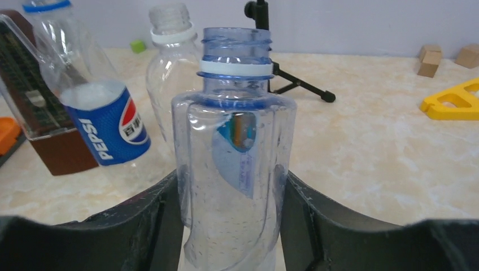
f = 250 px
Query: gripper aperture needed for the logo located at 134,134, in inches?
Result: approx. 1.0 in
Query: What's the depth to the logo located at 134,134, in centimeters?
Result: approx. 25.2 cm
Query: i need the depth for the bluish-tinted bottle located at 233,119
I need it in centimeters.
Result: approx. 8.6 cm
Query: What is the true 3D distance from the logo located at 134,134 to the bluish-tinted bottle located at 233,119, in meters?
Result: approx. 0.197 m
